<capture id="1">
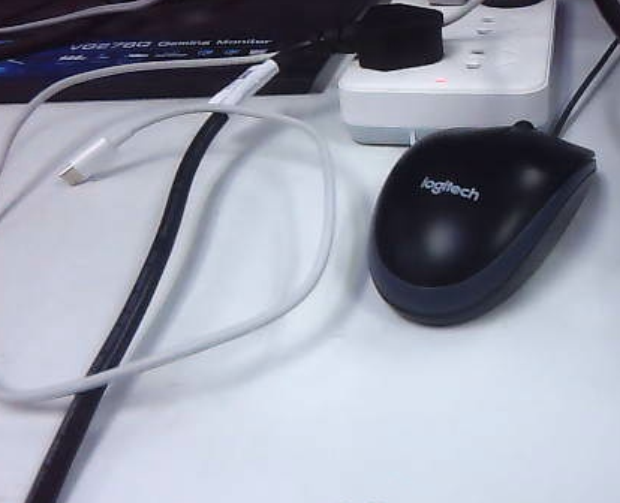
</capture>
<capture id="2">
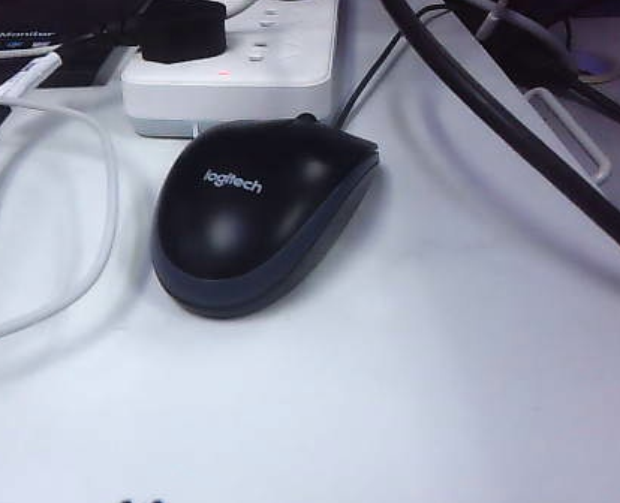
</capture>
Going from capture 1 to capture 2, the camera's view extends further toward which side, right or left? right
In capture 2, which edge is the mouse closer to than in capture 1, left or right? left
